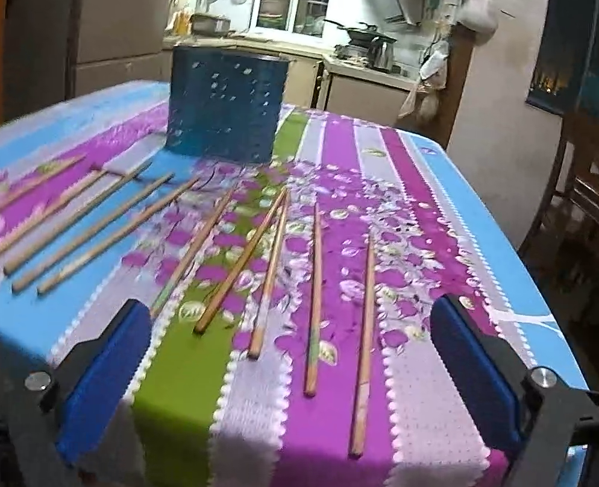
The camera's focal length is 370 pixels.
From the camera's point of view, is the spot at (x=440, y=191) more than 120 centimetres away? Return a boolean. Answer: False
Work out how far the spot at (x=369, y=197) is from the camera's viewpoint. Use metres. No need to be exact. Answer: 0.45 metres
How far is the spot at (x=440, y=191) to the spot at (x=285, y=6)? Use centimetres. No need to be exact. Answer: 348 centimetres
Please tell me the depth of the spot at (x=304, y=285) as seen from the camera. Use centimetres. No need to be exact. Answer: 29 centimetres
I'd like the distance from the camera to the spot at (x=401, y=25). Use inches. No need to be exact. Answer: 89 inches
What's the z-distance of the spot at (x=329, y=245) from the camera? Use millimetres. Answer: 341 millimetres
